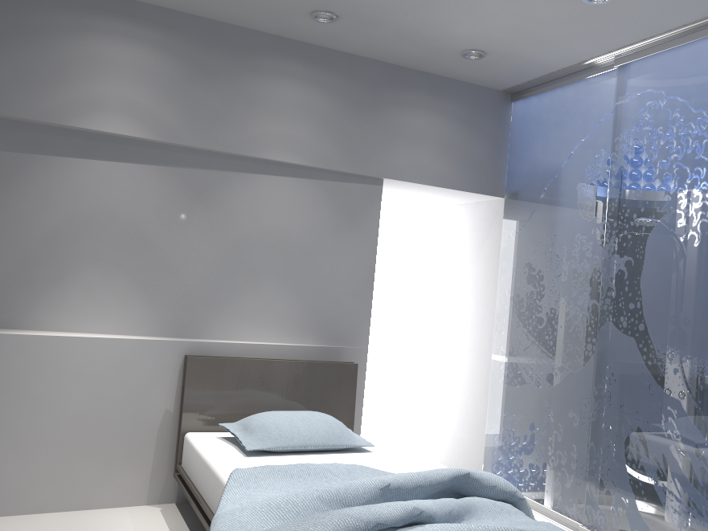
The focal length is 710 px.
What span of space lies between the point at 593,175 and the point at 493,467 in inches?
80.7

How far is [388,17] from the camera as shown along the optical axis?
3822mm

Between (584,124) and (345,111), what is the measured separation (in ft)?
4.82

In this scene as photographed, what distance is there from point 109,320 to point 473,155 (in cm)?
260

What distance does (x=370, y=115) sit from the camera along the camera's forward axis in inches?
179

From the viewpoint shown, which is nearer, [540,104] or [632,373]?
[632,373]

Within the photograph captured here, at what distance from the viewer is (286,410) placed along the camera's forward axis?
13.6ft

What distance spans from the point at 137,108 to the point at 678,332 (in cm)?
306

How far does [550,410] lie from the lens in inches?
171

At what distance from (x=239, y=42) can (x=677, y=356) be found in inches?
116

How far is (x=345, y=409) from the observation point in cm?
429

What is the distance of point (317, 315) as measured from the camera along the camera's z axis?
175 inches

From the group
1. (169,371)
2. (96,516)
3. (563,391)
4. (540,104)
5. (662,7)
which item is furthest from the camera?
(540,104)

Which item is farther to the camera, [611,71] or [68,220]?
[611,71]

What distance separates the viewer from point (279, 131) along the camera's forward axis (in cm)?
428

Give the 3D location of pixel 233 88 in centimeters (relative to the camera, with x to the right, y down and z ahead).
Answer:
(-71, -104, 416)

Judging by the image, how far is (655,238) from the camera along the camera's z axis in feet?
12.1

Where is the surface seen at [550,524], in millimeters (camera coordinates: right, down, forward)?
(694, 919, 2538)

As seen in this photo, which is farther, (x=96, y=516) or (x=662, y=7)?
(x=96, y=516)

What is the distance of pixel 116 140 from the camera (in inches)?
156

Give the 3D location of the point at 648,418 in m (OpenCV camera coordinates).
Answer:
(1.50, 0.77, 3.63)

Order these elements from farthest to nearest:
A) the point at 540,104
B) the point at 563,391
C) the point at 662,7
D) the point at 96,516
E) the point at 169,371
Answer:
the point at 540,104 → the point at 563,391 → the point at 169,371 → the point at 96,516 → the point at 662,7

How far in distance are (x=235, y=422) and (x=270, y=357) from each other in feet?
1.45
